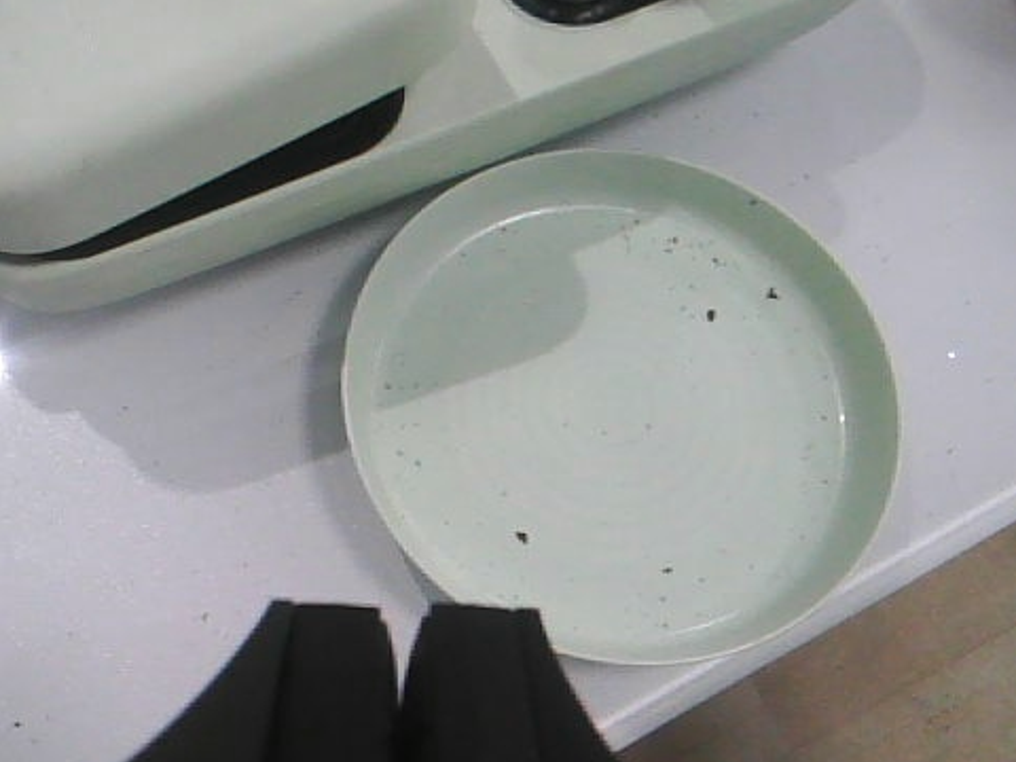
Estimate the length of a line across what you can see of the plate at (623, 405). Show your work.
Physical span ≈ 18.7 cm
Edges: (369, 275), (873, 532)
Apparent span = sqrt((873 - 369)^2 + (532 - 275)^2) = 566 px
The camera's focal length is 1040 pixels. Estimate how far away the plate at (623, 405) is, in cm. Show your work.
Depth = focal length * physical span / apparent span = 1040 * 18.7 / 566 = 34.4 cm
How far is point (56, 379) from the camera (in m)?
0.364
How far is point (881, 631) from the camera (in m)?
1.130
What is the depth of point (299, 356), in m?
0.371
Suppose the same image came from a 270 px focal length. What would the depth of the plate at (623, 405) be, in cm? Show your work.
Depth = focal length * physical span / apparent span = 270 * 18.7 / 566 = 8.9 cm
